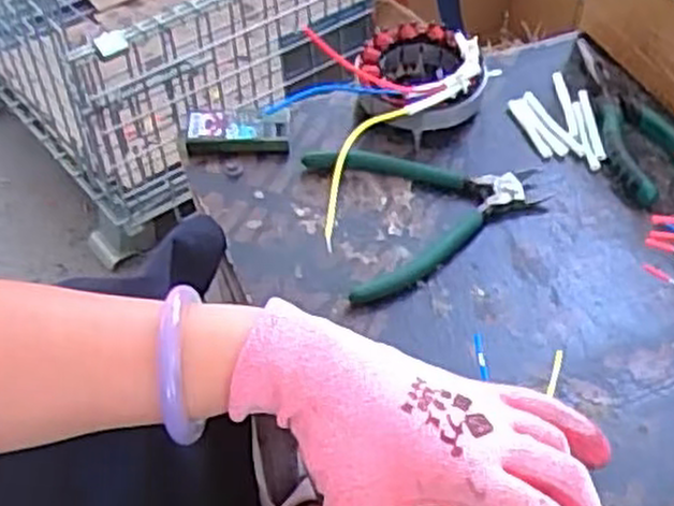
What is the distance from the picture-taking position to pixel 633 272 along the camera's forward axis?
0.499 meters

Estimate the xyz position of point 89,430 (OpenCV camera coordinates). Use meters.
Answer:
(-0.110, 0.079, 0.379)

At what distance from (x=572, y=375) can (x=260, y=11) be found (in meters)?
0.774

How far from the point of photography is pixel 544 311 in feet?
1.574

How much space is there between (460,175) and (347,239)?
0.292 feet

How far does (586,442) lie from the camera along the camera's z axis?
0.387 metres

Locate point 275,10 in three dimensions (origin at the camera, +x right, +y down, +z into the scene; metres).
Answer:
(-0.078, -0.306, 1.104)

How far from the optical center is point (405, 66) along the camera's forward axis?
0.616 meters

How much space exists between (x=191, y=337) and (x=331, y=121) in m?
0.265

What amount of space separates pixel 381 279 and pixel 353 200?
0.232ft

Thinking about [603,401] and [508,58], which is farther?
[508,58]

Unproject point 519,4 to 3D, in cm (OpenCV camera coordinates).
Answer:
(26.8, -36.1, 126.6)

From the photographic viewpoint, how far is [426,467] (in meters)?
0.338

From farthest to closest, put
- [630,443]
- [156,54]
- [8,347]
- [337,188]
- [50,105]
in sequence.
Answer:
1. [50,105]
2. [156,54]
3. [337,188]
4. [630,443]
5. [8,347]

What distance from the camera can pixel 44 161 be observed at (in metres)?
1.431

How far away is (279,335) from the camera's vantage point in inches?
13.84

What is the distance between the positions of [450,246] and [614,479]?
0.548 feet

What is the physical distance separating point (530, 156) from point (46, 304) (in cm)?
32.5

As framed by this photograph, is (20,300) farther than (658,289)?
No

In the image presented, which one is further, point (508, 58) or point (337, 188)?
point (508, 58)

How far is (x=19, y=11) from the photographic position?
121.3cm

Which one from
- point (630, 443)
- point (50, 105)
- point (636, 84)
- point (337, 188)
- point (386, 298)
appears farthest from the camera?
point (50, 105)

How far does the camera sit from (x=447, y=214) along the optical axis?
1.739ft
